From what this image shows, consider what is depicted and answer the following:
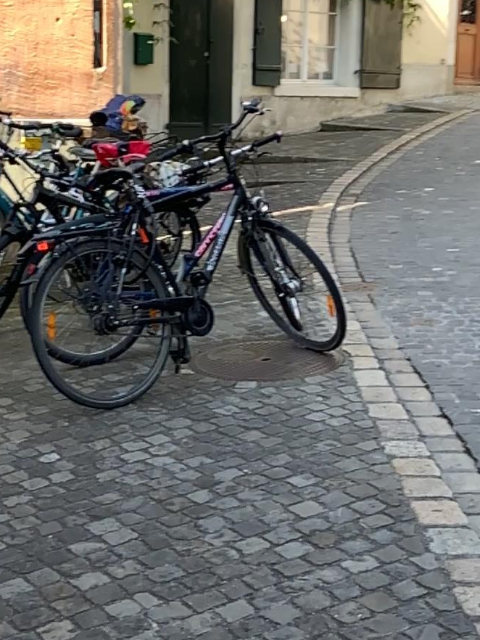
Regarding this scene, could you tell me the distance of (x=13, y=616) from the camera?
10.1 feet

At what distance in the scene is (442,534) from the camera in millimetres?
3462

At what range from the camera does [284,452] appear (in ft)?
13.7

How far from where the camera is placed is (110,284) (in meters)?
4.84

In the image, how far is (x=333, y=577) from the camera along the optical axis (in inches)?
125

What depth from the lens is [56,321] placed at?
15.6 ft

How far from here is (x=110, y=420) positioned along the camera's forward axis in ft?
15.1

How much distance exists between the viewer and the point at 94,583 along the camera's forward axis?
3.22m
